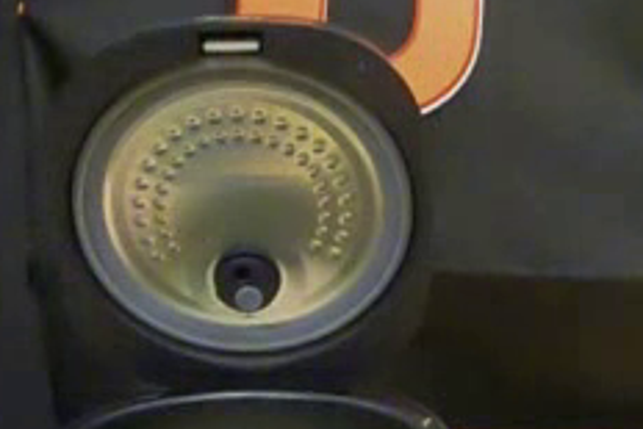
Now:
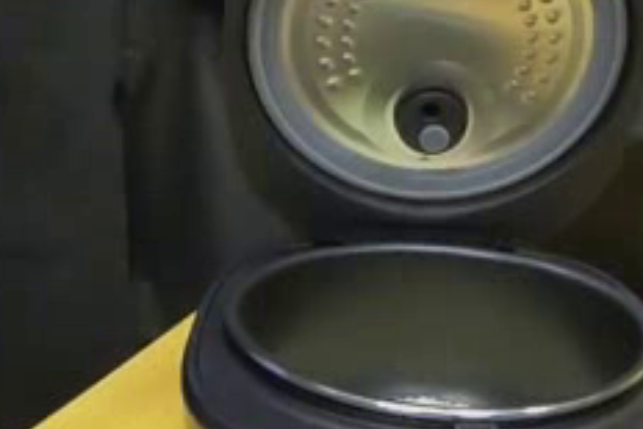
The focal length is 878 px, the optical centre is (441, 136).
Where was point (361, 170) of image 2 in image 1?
[194, 330]
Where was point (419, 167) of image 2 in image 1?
[244, 324]
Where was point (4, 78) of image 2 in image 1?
out of view
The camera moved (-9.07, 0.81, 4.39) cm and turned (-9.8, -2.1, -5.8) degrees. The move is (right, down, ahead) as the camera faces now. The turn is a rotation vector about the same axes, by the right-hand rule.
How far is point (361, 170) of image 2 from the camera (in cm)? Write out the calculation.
Same point in image 1: (194, 330)
Lens distortion: too large to triangulate
Depth by eye ≈ 44.8 cm
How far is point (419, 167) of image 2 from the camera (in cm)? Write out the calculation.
Same point in image 1: (244, 324)
Lens distortion: too large to triangulate
Depth by eye ≈ 45.4 cm
